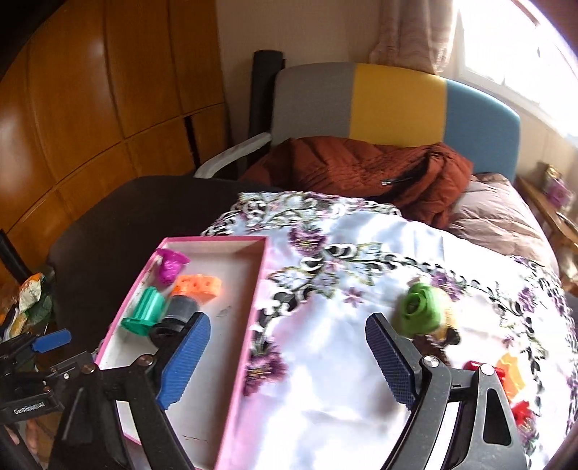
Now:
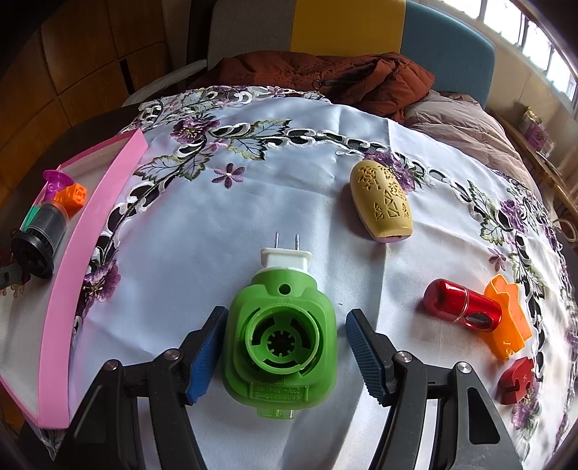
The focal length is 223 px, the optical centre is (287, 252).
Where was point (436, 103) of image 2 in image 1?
[475, 195]
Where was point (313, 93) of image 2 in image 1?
[387, 206]
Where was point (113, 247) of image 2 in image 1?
[267, 340]
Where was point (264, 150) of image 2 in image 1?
[371, 276]
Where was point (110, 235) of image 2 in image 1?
[261, 331]
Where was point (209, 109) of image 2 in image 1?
[312, 219]
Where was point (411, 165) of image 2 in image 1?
[458, 279]
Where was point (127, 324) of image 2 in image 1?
[300, 397]
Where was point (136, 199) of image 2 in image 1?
[278, 303]
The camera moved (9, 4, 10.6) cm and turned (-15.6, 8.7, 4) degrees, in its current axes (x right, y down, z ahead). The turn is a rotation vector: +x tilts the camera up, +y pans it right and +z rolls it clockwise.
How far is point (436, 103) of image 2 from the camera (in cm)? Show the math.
In image 1: (475, 195)
Lens distortion: too large to triangulate
Depth by eye ≈ 36.0 cm
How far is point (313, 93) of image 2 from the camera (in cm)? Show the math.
In image 1: (387, 206)
Lens distortion: too large to triangulate
Depth by eye ≈ 29.7 cm
